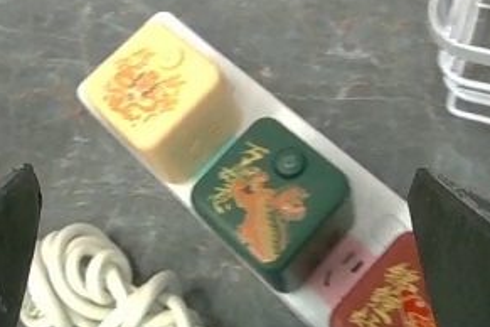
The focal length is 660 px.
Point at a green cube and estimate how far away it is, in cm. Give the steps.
Position in the image: (270, 191)
Edge pixels: (232, 247), (317, 151)
Apparent size = √((317 - 232)² + (247 - 151)²) = 128 px
True size ≈ 5.6 cm
Depth = focal length · true size / apparent size = 660 · 5.6 / 128 = 28.9 cm
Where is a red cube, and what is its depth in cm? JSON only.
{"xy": [404, 321], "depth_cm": 25.5}
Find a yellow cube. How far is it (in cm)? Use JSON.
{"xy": [154, 95], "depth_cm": 32.4}
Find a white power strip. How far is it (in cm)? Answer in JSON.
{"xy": [332, 265], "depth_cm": 32.6}
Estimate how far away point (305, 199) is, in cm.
28.5
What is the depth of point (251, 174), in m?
0.29
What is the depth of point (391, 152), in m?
0.38
